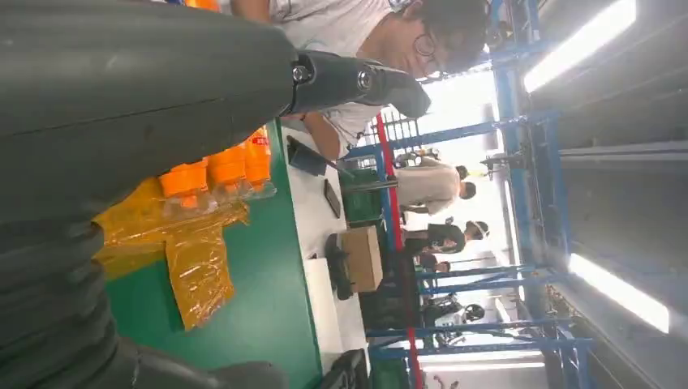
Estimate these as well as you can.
farther from camera (the point at [320, 36] vs the point at [446, 181]): The point at [446, 181].
depth at the point at [320, 44]: 0.87 m.
d(the point at [320, 36], the point at [446, 181]): 2.12 m.
Distance (the point at [320, 44], the point at [445, 178]): 2.09 m.
the point at [445, 178] depth: 2.77 m.
